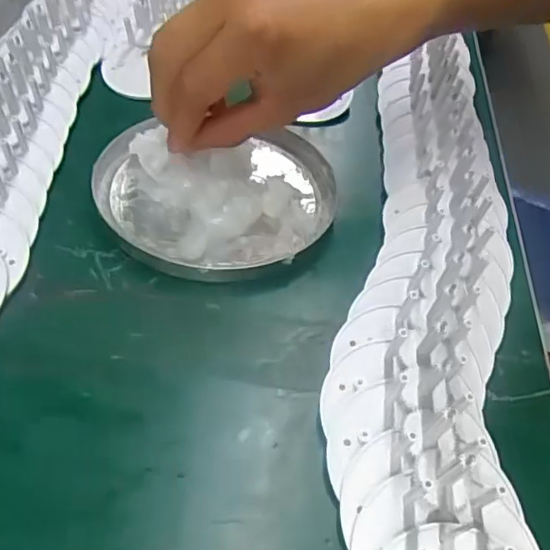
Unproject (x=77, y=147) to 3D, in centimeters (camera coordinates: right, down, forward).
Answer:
(-11.2, -7.2, 33.0)

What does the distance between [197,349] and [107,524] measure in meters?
0.077

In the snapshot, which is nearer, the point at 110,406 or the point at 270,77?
the point at 110,406

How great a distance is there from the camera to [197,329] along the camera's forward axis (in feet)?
0.864

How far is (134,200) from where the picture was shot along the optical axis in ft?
1.030

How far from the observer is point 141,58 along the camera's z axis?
40.7 cm

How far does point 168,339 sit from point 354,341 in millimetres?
80

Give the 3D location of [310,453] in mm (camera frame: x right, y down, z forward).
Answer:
(13, 68, 231)

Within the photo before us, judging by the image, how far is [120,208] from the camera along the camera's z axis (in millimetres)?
306

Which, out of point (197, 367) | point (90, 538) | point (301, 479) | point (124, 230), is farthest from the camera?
point (124, 230)

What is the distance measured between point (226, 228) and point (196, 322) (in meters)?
0.057

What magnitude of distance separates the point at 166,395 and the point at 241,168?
6.00 inches

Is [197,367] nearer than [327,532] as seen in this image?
No

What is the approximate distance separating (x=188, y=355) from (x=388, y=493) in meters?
0.096

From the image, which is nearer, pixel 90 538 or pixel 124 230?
pixel 90 538

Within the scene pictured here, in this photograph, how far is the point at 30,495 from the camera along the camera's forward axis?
0.690 feet

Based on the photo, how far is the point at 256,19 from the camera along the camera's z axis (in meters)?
0.241

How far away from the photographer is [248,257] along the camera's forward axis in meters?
0.296

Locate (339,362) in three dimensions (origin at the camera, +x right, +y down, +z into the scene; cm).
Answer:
(2.7, 3.6, 24.8)

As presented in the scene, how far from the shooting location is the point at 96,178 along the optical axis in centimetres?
31.5

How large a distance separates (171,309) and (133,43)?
0.759ft

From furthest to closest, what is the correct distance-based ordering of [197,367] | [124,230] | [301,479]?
[124,230]
[197,367]
[301,479]

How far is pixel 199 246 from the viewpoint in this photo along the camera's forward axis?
0.289 meters
